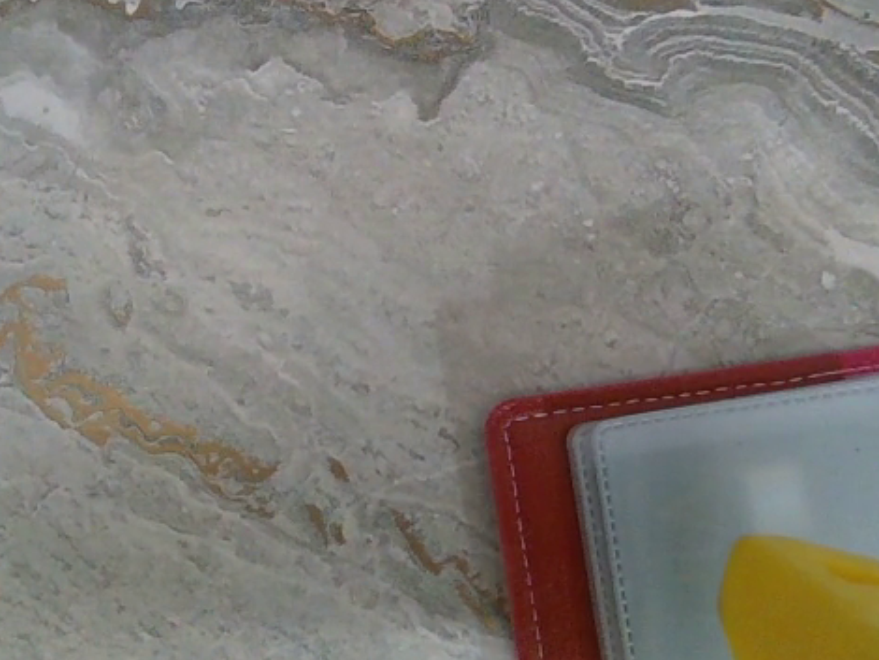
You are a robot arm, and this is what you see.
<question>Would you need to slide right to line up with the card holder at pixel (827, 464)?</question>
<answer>yes</answer>
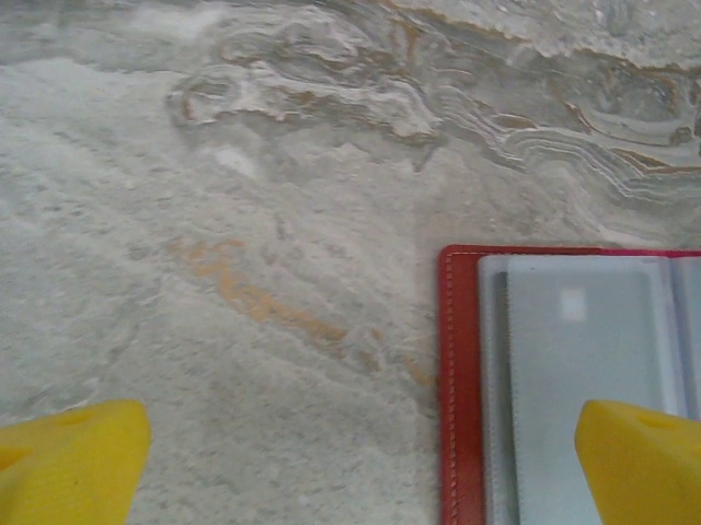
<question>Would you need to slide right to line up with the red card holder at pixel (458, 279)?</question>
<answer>yes</answer>
